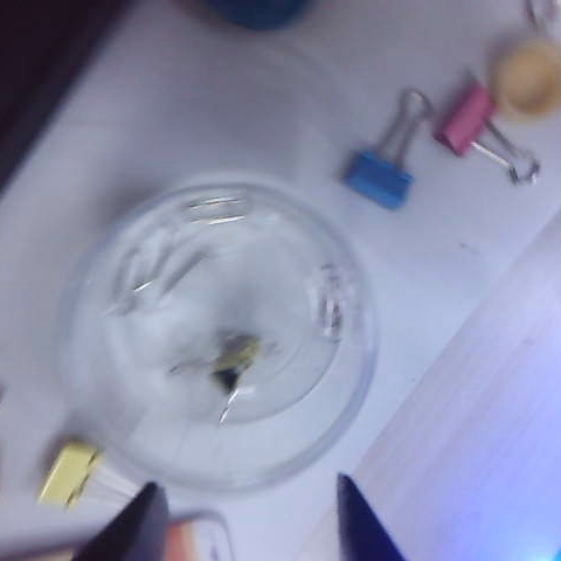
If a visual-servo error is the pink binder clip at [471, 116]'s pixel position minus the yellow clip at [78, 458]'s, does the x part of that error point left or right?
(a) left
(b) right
(b) right
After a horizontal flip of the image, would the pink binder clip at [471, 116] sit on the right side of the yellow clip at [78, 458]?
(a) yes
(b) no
(b) no
